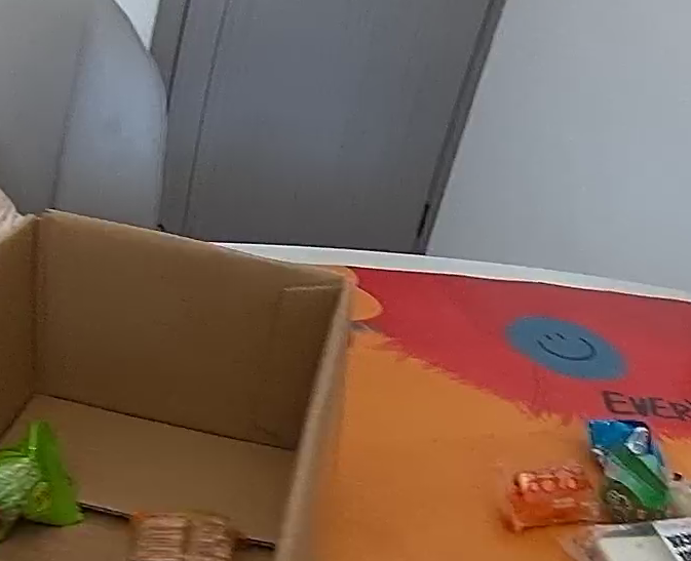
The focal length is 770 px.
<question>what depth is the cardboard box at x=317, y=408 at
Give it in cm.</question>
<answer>Roughly 24 cm</answer>
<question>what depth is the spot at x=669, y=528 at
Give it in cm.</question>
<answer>Roughly 33 cm</answer>
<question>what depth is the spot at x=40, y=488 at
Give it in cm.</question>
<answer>Roughly 28 cm</answer>
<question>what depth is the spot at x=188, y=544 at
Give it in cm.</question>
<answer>Roughly 26 cm</answer>
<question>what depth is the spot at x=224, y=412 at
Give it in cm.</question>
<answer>Roughly 36 cm</answer>
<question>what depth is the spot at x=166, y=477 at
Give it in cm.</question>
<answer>Roughly 33 cm</answer>
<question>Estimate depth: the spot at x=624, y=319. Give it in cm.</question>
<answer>Roughly 63 cm</answer>
